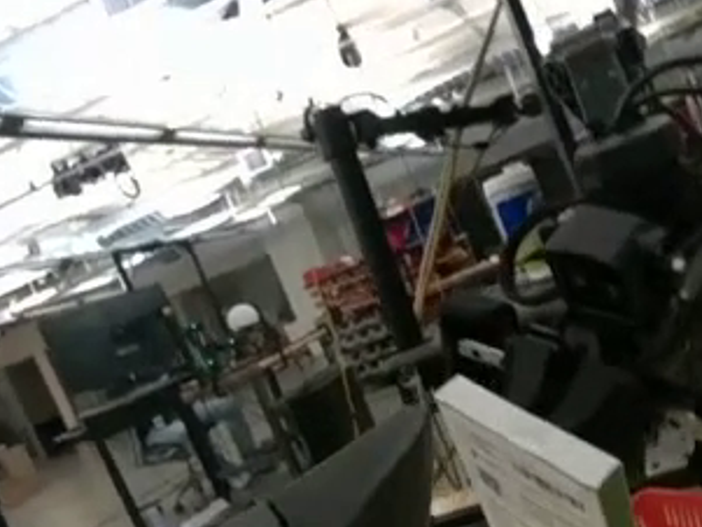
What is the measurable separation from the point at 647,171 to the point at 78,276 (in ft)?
16.606

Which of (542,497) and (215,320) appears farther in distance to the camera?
(215,320)

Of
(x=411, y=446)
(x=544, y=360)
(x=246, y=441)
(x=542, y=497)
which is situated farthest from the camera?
(x=246, y=441)

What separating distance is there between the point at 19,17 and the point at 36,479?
2.923 metres

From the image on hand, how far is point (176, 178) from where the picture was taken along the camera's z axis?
500.6 centimetres

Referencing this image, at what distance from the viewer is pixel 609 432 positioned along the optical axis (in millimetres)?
332

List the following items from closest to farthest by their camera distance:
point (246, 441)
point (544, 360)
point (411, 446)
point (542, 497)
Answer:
point (411, 446), point (542, 497), point (544, 360), point (246, 441)

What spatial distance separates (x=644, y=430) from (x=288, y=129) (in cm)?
450.6

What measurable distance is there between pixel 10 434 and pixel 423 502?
5.713 m

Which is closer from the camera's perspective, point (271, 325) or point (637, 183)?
point (637, 183)

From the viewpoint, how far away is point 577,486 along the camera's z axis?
0.239 metres

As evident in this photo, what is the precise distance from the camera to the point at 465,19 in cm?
425.0

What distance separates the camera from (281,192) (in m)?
4.976

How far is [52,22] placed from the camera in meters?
3.813

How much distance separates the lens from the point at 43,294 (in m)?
5.160

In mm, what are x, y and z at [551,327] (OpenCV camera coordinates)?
(104, 33, 379)

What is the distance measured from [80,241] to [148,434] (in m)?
1.501

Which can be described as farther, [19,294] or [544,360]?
[19,294]

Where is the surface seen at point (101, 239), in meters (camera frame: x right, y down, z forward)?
(-1.478, -0.139, 5.070)

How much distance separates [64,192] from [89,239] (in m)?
0.311

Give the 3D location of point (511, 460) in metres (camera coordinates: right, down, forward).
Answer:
(0.060, 0.073, 0.272)

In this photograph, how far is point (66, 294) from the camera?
5.124m

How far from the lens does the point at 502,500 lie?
30.1cm
